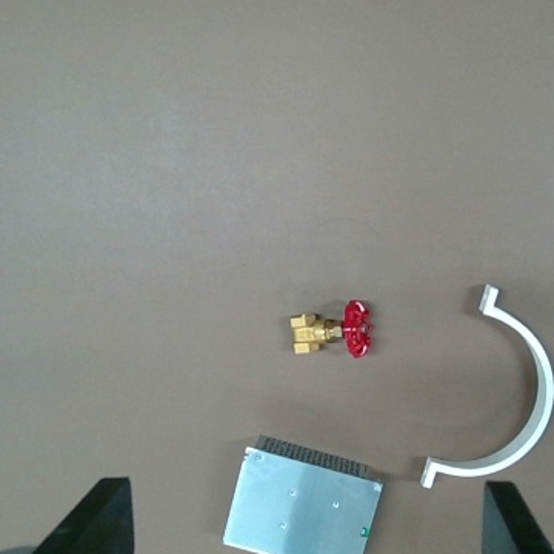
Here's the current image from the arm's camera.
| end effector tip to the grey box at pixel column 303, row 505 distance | 409 mm |
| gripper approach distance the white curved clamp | 380 mm |
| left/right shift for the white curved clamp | 179 mm to the right |
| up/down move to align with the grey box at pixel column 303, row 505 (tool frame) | 171 mm down |
